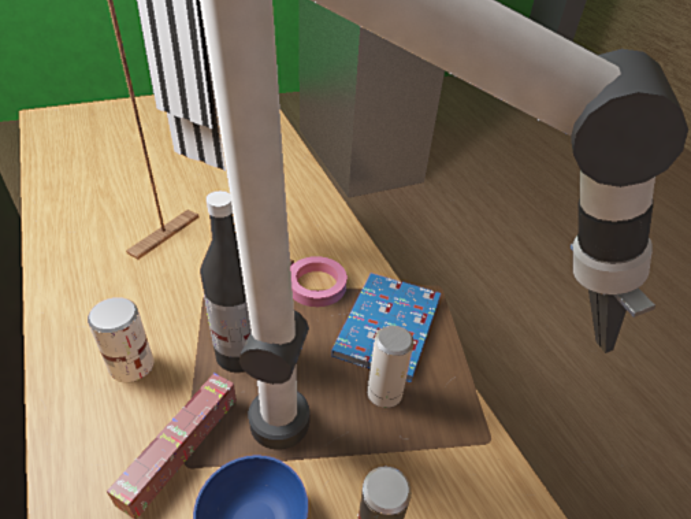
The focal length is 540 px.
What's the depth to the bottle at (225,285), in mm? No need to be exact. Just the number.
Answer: 704
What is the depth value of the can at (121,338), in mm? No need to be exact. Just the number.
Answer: 740
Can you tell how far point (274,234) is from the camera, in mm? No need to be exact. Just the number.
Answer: 509
